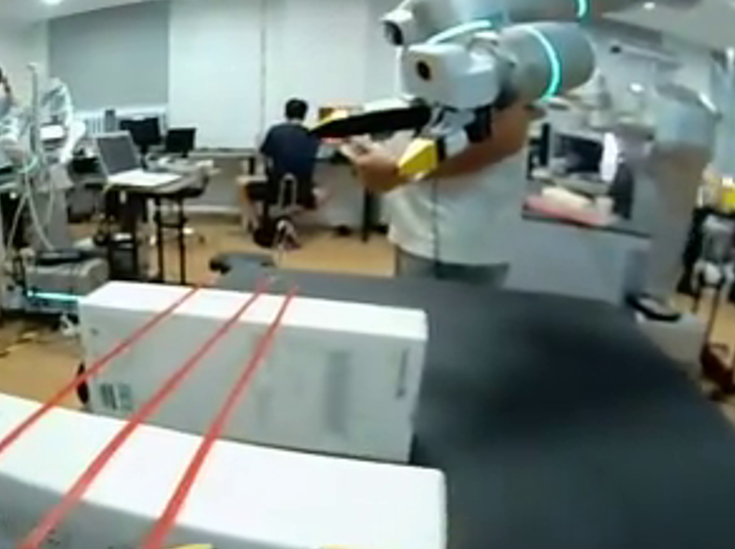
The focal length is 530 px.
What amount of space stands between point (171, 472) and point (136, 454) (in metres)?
0.02

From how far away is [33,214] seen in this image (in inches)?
98.03

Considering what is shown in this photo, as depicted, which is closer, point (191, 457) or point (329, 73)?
point (191, 457)

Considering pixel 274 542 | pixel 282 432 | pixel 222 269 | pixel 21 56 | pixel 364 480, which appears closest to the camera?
pixel 274 542

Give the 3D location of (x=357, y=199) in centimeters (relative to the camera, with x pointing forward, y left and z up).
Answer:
(490.7, 8.3, 69.6)

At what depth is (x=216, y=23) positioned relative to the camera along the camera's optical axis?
4.79 meters

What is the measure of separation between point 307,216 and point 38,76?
9.255ft

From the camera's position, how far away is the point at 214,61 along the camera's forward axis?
4.90 metres

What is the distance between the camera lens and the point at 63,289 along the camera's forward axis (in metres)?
2.39

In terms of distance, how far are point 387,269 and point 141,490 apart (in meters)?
3.82

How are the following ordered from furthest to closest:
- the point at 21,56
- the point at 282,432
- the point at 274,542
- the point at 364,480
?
the point at 21,56, the point at 282,432, the point at 364,480, the point at 274,542

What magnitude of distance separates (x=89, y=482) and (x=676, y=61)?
10.052 feet

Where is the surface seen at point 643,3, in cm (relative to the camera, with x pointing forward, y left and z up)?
(65.4, -43.5, 41.2)

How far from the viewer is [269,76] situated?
4943 mm

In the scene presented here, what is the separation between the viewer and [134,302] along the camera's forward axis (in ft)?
1.30

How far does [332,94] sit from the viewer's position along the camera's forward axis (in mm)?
4962

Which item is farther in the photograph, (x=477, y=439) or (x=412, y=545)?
(x=477, y=439)

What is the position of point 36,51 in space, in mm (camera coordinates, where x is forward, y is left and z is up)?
(4930, 3693, 2740)

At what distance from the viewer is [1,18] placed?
4.20 metres

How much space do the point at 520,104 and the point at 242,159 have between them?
4.53 meters

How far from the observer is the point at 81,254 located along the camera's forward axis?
256.7 cm

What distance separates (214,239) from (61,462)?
4.39m

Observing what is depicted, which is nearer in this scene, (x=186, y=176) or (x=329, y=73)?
(x=186, y=176)
